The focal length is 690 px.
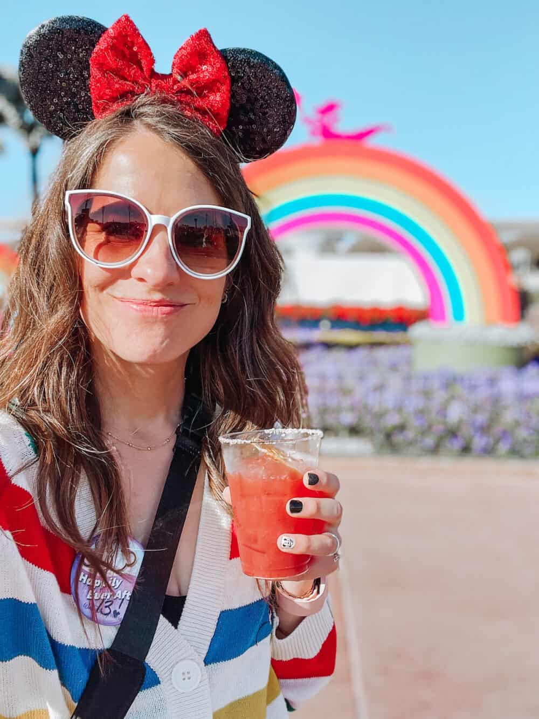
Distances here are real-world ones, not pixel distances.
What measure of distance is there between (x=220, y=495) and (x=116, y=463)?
227 millimetres

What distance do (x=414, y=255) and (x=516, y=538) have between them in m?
5.01

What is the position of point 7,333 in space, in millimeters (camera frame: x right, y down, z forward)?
(-598, -59, 1579)

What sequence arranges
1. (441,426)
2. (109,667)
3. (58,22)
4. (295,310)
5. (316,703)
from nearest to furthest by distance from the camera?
1. (109,667)
2. (58,22)
3. (316,703)
4. (441,426)
5. (295,310)

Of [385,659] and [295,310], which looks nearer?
[385,659]

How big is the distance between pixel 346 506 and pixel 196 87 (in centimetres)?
492

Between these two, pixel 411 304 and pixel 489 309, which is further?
pixel 411 304

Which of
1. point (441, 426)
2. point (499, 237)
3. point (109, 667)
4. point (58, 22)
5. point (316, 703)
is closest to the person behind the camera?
point (109, 667)

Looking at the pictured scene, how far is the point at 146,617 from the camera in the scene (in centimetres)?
125

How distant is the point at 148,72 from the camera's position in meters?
1.52

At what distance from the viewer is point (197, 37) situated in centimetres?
153

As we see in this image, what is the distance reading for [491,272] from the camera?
895cm

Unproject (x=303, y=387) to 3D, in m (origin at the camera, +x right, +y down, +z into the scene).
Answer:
(0.10, 0.08, 1.96)

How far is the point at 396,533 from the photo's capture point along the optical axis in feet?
17.7

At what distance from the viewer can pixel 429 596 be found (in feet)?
14.1

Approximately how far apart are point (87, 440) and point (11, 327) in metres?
0.38

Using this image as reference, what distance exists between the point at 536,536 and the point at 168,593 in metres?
4.84

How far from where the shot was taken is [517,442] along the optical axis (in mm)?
8086

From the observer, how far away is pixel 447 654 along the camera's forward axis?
11.9ft

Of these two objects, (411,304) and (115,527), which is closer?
(115,527)

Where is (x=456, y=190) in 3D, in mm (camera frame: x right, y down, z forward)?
(2465, -2234, 9133)

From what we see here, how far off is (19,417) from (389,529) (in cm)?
457

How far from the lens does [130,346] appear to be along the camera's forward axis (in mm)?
1367
